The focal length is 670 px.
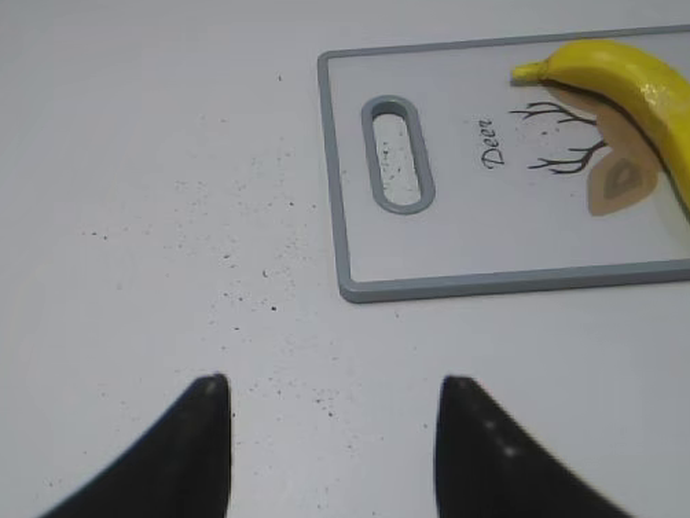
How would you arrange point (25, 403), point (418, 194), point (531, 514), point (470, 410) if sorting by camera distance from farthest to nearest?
point (418, 194)
point (25, 403)
point (470, 410)
point (531, 514)

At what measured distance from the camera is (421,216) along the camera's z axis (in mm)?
412

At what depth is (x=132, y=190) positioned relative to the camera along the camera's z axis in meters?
0.436

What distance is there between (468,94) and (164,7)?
26.5 cm

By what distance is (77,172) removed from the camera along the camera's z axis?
44.6cm

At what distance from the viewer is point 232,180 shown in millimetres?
440

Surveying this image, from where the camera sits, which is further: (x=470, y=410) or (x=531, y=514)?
(x=470, y=410)

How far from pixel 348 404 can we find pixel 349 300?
62 millimetres

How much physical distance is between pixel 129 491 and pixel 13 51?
53.6cm

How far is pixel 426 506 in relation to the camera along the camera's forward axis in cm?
31.9

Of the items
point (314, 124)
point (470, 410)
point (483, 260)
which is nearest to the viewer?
point (470, 410)

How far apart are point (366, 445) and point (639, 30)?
1.239 feet

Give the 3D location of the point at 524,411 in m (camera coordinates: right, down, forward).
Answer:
(0.090, 0.077, 0.345)

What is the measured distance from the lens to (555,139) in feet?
1.459

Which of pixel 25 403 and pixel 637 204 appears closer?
pixel 25 403

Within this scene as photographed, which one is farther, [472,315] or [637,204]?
[637,204]

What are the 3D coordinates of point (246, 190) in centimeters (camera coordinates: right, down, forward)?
(-6.4, -4.5, 43.5)

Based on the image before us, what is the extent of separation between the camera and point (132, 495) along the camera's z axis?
0.079m

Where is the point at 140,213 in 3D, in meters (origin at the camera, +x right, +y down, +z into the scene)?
(-0.130, -0.029, 0.425)

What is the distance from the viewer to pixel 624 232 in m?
0.399

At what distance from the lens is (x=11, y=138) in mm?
466

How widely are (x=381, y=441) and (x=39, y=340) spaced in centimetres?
19.6

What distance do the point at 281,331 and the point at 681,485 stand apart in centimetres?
20.8
